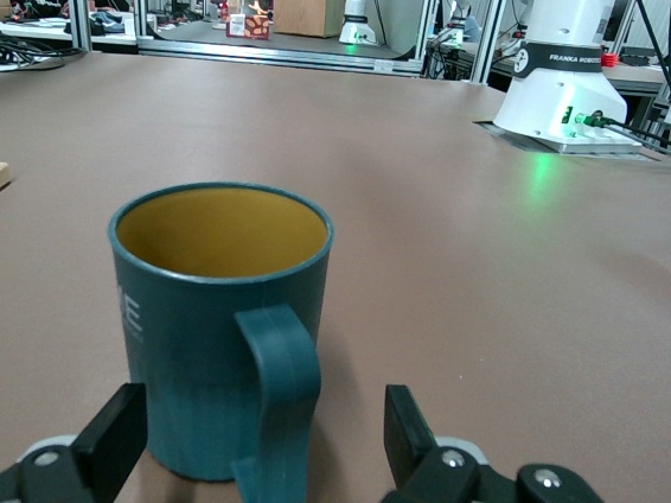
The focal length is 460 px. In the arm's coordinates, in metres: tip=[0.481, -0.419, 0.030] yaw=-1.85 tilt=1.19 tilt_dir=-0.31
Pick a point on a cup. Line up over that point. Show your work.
Cup: at (208, 325)
Going straight down, the gripper lands at: (266, 397)
Error right in the picture ≈ -0.018 m
Error up in the picture ≈ -0.008 m (measured parallel to the ground, though from here the point appears above the landing spot)
Picture right, in the arm's axes = (cos(yaw), sin(yaw)) = (cos(-1.85), sin(-1.85)) = (-0.276, -0.961)
Picture up, in the arm's axes = (-sin(yaw), cos(yaw)) = (0.961, -0.276)
Move = error right · picture right + error up · picture up = -0.018 · (-0.276, -0.961) + (-0.008) · (0.961, -0.276) = (-0.003, 0.020) m
Target = tip + move = (0.481, -0.419) + (-0.003, 0.020) = (0.478, -0.399) m
Distance to move = √((-0.003)² + 0.020²) = 0.02022 m
Lined up before moving (within 0.02 m)? 0.02022 ≥ 0.02, so no
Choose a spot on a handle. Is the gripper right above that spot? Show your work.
Handle: at (282, 389)
Going straight down, the gripper lands at: (266, 397)
Error right in the picture ≈ 0.004 m
Error up in the picture ≈ -0.026 m
Picture right, in the arm's axes = (cos(yaw), sin(yaw)) = (cos(-1.85), sin(-1.85)) = (-0.276, -0.961)
Picture up, in the arm's axes = (-sin(yaw), cos(yaw)) = (0.961, -0.276)
Move = error right · picture right + error up · picture up = 0.004 · (-0.276, -0.961) + (-0.026) · (0.961, -0.276) = (-0.026, 0.003) m
Target = tip + move = (0.481, -0.419) + (-0.026, 0.003) = (0.455, -0.416) m
Distance to move = √((-0.026)² + 0.003²) = 0.026 m
Lined up (within 0.02 m)? 0.026 ≥ 0.02, so no
